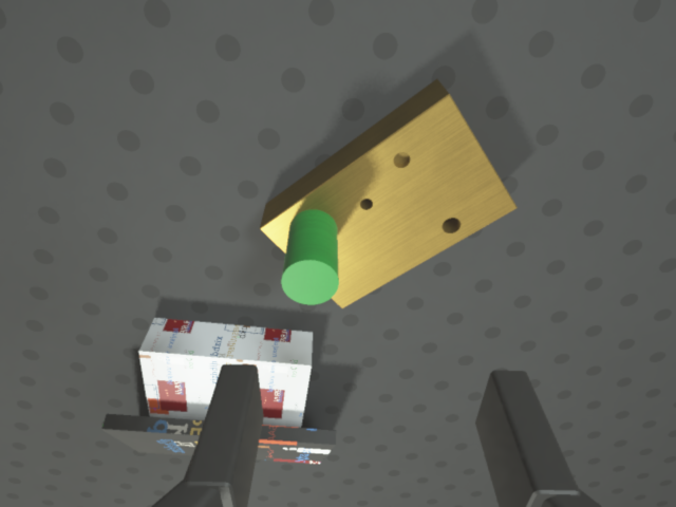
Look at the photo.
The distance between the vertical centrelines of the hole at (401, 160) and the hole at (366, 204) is 2.7 cm.
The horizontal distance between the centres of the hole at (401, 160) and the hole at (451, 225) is 4.4 cm.
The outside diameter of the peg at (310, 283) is 2.4 cm.
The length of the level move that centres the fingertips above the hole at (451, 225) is 5.0 cm.
